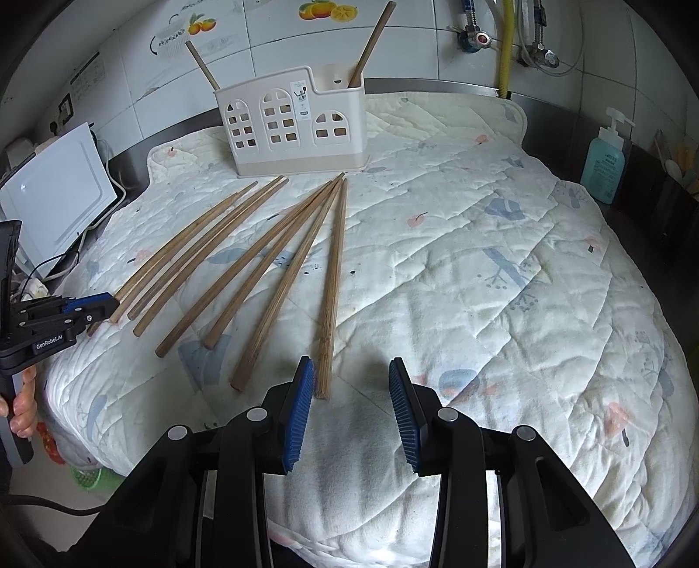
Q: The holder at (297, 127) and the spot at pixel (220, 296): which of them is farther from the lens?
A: The holder at (297, 127)
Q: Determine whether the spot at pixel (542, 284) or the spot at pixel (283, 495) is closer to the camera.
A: The spot at pixel (283, 495)
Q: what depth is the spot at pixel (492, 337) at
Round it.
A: 5 in
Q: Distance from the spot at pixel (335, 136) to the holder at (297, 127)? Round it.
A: 2 in
